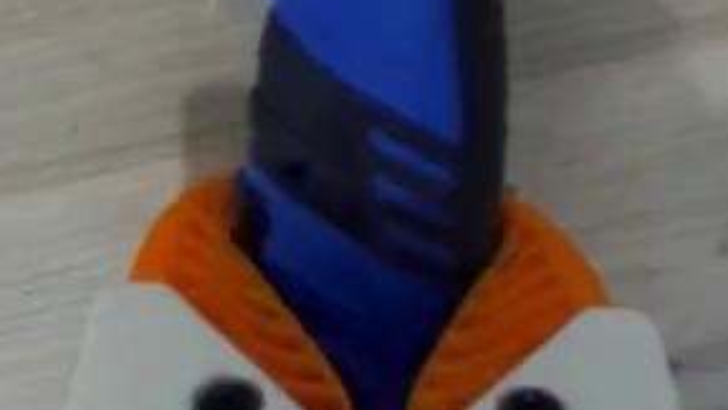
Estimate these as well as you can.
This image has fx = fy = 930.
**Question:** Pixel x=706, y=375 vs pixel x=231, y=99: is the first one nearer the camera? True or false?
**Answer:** False.

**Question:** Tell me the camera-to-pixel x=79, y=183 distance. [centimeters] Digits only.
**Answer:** 19.5

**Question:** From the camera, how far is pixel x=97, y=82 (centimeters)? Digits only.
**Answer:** 18.3

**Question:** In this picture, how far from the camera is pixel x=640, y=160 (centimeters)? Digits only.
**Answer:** 19.9

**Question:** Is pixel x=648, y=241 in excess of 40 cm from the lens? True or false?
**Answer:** False.

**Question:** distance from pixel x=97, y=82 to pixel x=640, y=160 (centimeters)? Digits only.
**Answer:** 11.5

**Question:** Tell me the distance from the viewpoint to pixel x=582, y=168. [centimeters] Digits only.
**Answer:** 19.9

